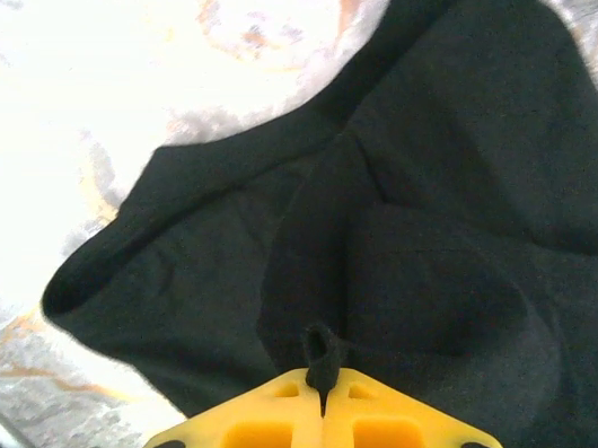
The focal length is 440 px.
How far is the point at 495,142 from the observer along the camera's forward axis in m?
0.20

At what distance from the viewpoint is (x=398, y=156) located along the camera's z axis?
209mm

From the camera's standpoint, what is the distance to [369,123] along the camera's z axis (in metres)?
0.21

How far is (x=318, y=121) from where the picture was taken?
204mm

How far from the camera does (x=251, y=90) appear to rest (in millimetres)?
202

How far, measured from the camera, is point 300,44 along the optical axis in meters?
0.20

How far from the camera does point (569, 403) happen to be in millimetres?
224

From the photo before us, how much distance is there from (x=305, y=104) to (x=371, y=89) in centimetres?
3.2

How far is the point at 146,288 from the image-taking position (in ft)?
0.68

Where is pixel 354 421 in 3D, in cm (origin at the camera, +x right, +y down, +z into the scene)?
(0.9, 3.1, 6.9)

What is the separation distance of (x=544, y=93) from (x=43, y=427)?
29.4 cm

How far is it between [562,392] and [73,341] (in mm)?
249

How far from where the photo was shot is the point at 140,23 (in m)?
0.20

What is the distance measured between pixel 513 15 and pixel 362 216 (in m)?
0.12

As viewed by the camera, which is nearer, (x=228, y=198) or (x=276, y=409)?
(x=276, y=409)

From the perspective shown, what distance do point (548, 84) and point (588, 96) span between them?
0.02m

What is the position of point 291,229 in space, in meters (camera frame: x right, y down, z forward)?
(-0.003, 0.002, 0.186)

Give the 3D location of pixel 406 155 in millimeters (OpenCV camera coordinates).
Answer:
(51, -33, 210)

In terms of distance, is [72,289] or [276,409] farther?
[72,289]

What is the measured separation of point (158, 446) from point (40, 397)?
19.8 centimetres
